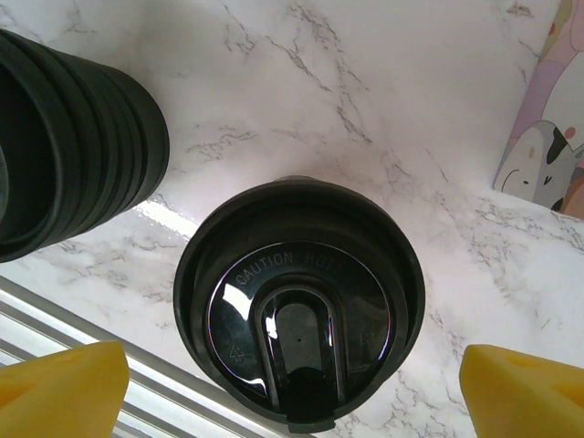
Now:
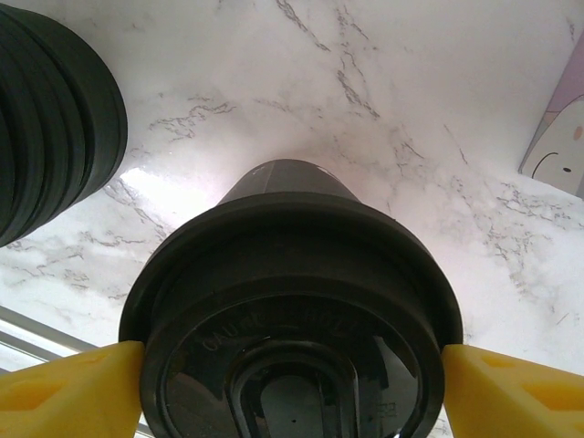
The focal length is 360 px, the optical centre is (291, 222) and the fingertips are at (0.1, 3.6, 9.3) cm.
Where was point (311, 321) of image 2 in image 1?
[310, 262]
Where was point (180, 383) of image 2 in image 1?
[220, 309]
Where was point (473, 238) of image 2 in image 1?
[457, 246]
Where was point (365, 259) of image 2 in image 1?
[346, 222]
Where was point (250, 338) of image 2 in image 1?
[269, 275]
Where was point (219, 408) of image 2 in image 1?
[246, 330]
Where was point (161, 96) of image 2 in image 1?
[197, 126]
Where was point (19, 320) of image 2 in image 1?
[65, 316]
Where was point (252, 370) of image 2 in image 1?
[270, 296]
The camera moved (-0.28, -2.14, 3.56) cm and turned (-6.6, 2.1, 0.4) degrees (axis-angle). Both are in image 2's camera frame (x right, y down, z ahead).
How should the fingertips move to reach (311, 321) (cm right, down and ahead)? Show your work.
In image 1: (310, 262)
Lens distortion: small
Without the rotation = (310, 262) rotated by (6.6, -2.1, -0.4) degrees = (297, 220)
Parallax in y = 220 - 321 = -101 px
Pixels from centre = 220 - 222 = -2 px
Depth = (focal length * move down - pixels from centre * move ahead) / parallax = (360 * (-2.14) - (-2) * 3.56) / (-101) = (-770.4 - (-7.12)) / (-101) = -763.28 / (-101) = 7.6 cm
Right of the camera = (x - centre x) * depth / focal length = (311 - 291) * 7.6 / 360 = 0.4 cm
Down from the camera = (y - centre y) * depth / focal length = (321 - 222) * 7.6 / 360 = 2.1 cm
Offset = (right, down, depth) - fingertips = (0.4, 2.1, 7.6) - (0.1, 3.6, 9.3) = (0.3, -1.5, -1.7) cm
Is that point where the fingertips would close? no
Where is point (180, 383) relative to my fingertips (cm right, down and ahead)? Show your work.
In image 1: (220, 309)
Lens distortion: small
Without the rotation = (220, 309) rotated by (6.6, -2.1, -0.4) degrees = (208, 267)
Parallax in y = 267 - 383 = -116 px
Pixels from centre = 267 - 222 = 45 px
Depth = (focal length * move down - pixels from centre * move ahead) / parallax = (360 * (-2.14) - 45 * 3.56) / (-116) = (-770.4 - 160.2) / (-116) = -930.6 / (-116) = 8.0 cm
Right of the camera = (x - centre x) * depth / focal length = (180 - 291) * 8.0 / 360 = -2.5 cm
Down from the camera = (y - centre y) * depth / focal length = (383 - 222) * 8.0 / 360 = 3.6 cm
Offset = (right, down, depth) - fingertips = (-2.5, 3.6, 8.0) - (0.1, 3.6, 9.3) = (-2.6, 0.0, -1.3) cm
Is that point where the fingertips would close? maybe
